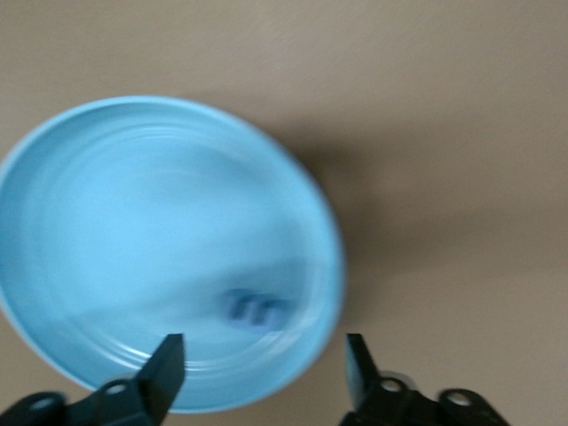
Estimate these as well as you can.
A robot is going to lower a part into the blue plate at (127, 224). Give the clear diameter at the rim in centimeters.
18.5 cm
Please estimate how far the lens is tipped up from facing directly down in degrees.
18°
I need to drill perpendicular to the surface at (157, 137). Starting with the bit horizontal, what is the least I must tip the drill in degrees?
70°
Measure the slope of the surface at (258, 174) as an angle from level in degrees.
27°
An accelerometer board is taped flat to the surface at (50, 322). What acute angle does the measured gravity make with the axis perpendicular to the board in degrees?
36°
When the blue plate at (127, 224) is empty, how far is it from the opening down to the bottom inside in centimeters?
2.1 cm
